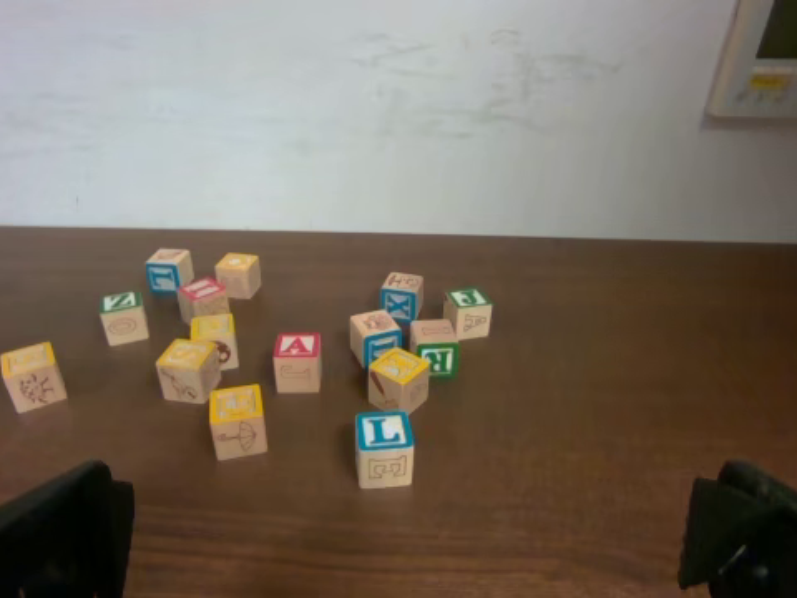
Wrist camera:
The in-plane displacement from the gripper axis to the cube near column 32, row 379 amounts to 23.3 centimeters left and 12.6 centimeters down.
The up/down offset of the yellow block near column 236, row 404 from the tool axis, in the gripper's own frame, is 12.1 centimeters down.
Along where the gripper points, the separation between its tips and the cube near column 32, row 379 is 22.7 centimeters.
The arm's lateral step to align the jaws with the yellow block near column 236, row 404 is 8.7 centimeters left.
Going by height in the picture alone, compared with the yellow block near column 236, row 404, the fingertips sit lower.
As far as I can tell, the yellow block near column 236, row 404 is 32.2 centimeters from the camera.
